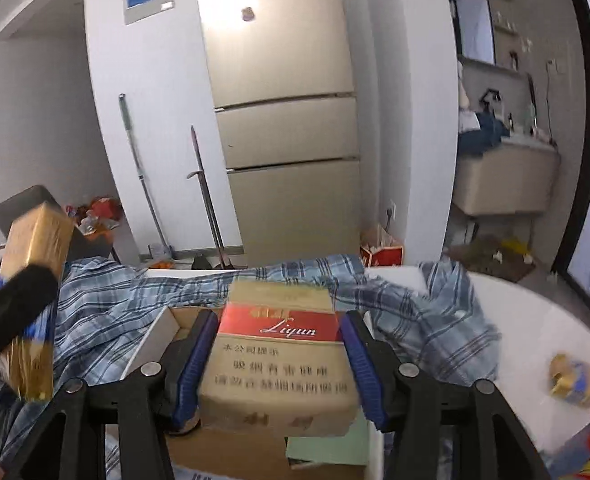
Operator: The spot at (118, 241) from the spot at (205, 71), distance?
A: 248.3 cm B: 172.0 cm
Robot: B
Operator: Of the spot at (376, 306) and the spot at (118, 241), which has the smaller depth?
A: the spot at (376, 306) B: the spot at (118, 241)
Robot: A
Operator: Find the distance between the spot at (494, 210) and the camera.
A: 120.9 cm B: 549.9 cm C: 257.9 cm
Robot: A
